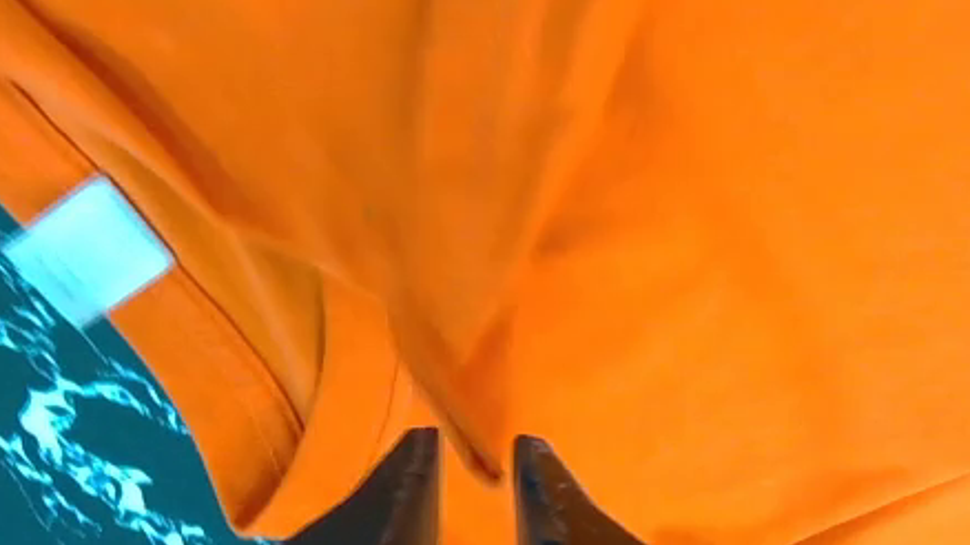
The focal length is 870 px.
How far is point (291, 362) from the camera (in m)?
0.221
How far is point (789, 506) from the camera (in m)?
0.227
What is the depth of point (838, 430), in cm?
21.2
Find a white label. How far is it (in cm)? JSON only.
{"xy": [94, 247], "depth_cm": 20.5}
